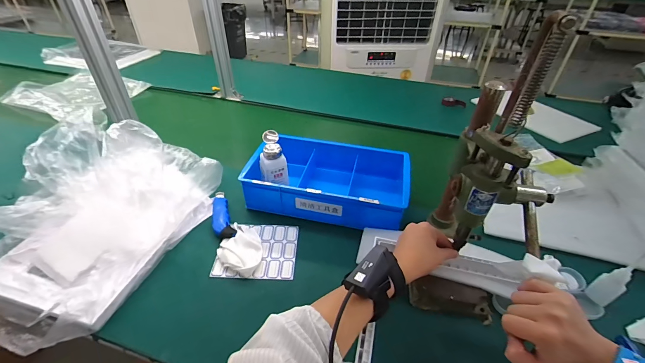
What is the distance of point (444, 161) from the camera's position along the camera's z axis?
70.5cm

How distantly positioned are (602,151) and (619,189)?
0.381 ft

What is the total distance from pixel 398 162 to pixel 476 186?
290 millimetres

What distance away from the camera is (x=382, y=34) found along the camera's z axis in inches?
54.50

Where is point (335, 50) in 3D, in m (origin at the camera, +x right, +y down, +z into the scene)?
(0.062, -0.606, 1.403)

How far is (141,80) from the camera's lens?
1.187 meters

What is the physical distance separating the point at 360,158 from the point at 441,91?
0.754 metres

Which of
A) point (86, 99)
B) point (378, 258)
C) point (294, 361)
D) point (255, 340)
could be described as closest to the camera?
point (294, 361)

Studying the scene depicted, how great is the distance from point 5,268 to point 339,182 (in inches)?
25.61

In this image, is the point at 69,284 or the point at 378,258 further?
the point at 69,284

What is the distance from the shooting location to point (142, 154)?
1.961 feet

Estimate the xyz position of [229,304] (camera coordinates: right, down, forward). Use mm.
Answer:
(-159, 211, 518)

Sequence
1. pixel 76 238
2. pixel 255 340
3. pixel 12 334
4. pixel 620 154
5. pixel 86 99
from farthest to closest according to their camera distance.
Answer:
pixel 86 99
pixel 620 154
pixel 76 238
pixel 12 334
pixel 255 340

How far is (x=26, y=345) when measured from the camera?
1.489 feet

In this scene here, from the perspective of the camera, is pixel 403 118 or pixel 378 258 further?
pixel 403 118

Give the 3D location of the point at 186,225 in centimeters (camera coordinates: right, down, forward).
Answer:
(-28.4, 9.1, 63.0)

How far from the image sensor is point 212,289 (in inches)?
21.22

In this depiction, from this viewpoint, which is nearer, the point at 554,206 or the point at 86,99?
the point at 554,206

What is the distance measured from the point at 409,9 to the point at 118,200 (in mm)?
1302

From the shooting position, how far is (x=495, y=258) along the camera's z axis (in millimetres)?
555

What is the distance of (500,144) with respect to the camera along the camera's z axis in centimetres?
37.7

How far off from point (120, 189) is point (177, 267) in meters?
0.206

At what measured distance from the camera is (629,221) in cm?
60.3
